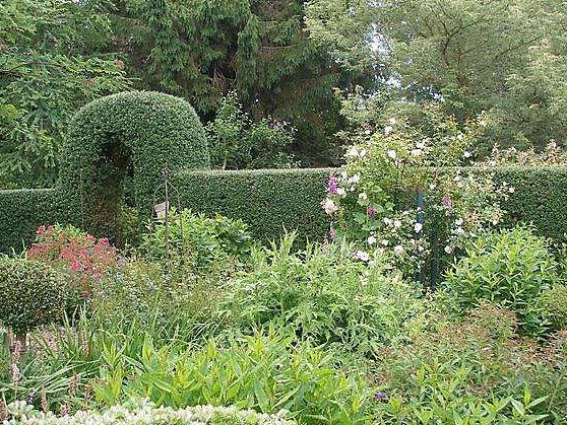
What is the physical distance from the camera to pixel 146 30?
1455 cm

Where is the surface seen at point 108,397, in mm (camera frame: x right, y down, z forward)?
(-690, 728, 2454)

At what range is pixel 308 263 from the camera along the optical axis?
407 cm

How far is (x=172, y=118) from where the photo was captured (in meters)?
8.17

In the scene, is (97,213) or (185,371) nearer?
(185,371)

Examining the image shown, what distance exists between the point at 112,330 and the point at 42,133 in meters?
6.09

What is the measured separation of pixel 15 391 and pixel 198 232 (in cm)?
403

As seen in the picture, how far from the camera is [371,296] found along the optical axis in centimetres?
386

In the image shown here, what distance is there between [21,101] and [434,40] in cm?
774

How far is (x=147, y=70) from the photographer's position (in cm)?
1483

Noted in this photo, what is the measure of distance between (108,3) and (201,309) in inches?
483

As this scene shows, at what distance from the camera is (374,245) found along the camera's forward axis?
229 inches

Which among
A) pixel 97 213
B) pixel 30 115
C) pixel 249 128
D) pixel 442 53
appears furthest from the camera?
pixel 249 128

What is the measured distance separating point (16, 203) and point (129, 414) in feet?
28.2

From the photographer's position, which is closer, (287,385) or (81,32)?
(287,385)

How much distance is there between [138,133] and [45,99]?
333 centimetres

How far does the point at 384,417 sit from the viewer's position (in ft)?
8.93

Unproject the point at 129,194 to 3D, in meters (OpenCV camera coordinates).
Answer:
(-2.74, -0.33, 11.17)

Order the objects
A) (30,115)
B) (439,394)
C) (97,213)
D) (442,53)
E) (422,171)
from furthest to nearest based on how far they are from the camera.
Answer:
(442,53), (30,115), (97,213), (422,171), (439,394)

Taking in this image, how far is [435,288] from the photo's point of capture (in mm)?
5883

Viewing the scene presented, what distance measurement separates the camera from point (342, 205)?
618cm

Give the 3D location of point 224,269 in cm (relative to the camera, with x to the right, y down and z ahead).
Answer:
(-52, 49, 545)

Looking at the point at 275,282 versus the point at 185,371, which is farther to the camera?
the point at 275,282
